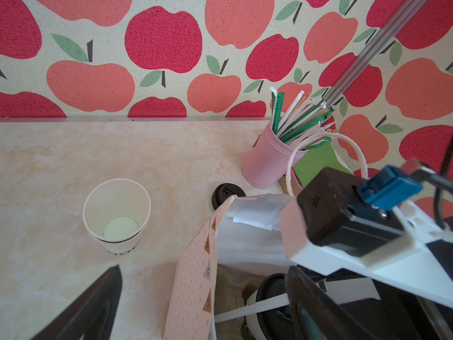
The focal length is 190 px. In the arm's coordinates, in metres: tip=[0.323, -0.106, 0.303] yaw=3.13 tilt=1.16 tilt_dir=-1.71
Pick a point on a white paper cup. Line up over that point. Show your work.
White paper cup: pixel (117, 202)
Spot straight below the gripper: (153, 313)
Offset right in the image ≈ -0.089 m
Offset up in the image ≈ 0.140 m
Image right, in the arm's axes = (cos(yaw), sin(yaw)) = (cos(3.13), sin(3.13)) = (-1.000, 0.012)
Image up, in the arm's axes = (-sin(yaw), cos(yaw)) = (-0.012, -1.000)
Move = offset right * image right + offset up * image up = -0.089 * (-1.000, 0.012) + 0.140 * (-0.012, -1.000) = (0.087, -0.141) m
Target = tip + move = (0.323, -0.106) + (0.087, -0.141) = (0.410, -0.247) m
Length of the move = sqrt(0.087^2 + (-0.141)^2) = 0.166 m
Lined up before the move (within 0.02 m)? 0.166 >= 0.02, so no
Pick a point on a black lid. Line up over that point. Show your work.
Black lid: pixel (227, 189)
Spot straight below the gripper: (153, 313)
Offset right in the image ≈ 0.138 m
Offset up in the image ≈ 0.230 m
Image right, in the arm's axes = (cos(yaw), sin(yaw)) = (cos(3.13), sin(3.13)) = (-1.000, 0.012)
Image up, in the arm's axes = (-sin(yaw), cos(yaw)) = (-0.012, -1.000)
Move = offset right * image right + offset up * image up = 0.138 * (-1.000, 0.012) + 0.230 * (-0.012, -1.000) = (-0.141, -0.228) m
Target = tip + move = (0.323, -0.106) + (-0.141, -0.228) = (0.182, -0.334) m
Length of the move = sqrt((-0.141)^2 + (-0.228)^2) = 0.268 m
Lined up before the move (within 0.02 m)? 0.268 >= 0.02, so no
